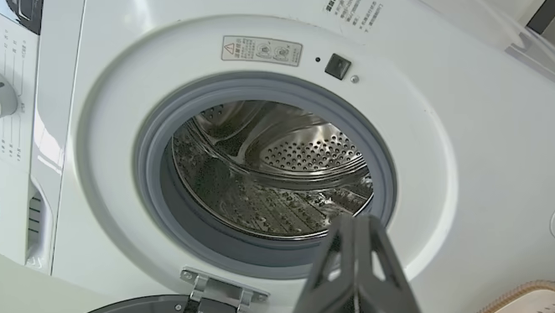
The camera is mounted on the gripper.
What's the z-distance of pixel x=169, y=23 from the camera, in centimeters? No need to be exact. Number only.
43
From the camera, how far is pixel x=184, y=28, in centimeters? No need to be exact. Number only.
44
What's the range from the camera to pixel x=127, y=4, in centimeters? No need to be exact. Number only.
42
